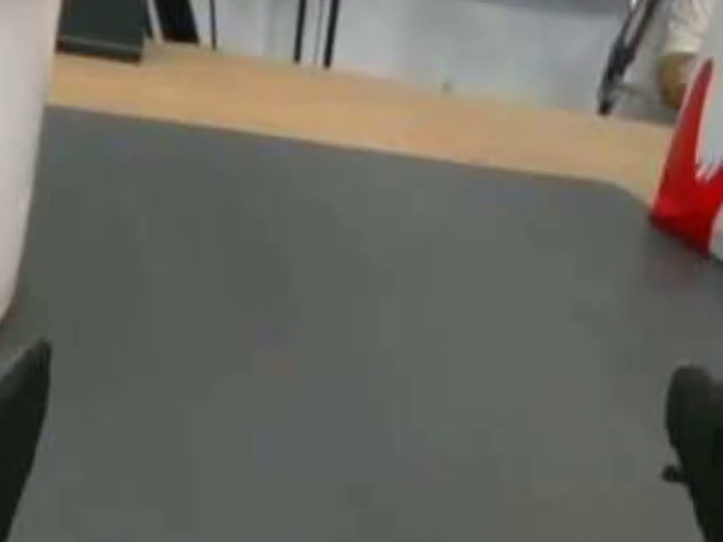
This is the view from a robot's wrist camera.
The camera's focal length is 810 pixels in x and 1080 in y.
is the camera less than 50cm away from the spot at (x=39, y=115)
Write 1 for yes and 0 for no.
1
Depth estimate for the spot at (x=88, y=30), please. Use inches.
25.4in
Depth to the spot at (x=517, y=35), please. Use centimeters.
341.3cm
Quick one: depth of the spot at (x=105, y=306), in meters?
0.294m
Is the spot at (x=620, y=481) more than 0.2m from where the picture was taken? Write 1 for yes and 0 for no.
1
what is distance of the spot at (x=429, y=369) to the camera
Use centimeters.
31.1cm
